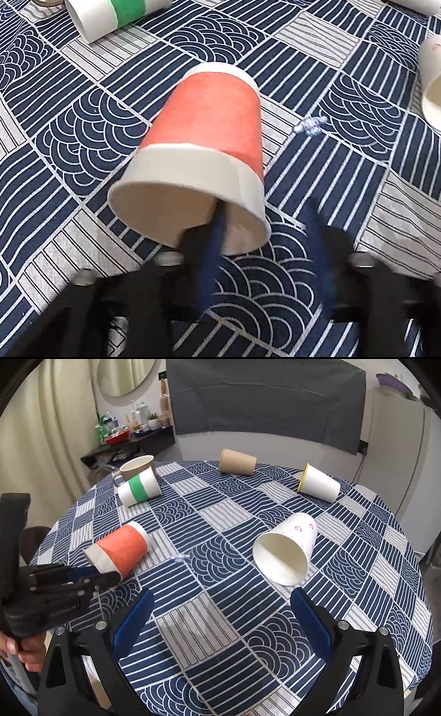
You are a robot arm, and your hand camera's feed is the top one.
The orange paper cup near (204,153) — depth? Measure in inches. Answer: 4.4 inches
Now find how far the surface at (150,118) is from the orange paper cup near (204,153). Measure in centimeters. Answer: 10.4 centimeters
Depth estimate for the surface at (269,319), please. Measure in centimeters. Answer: 14.6 centimeters
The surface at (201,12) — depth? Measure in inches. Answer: 10.3 inches
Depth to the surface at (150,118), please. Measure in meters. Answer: 0.200 meters
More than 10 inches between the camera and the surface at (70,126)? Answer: no
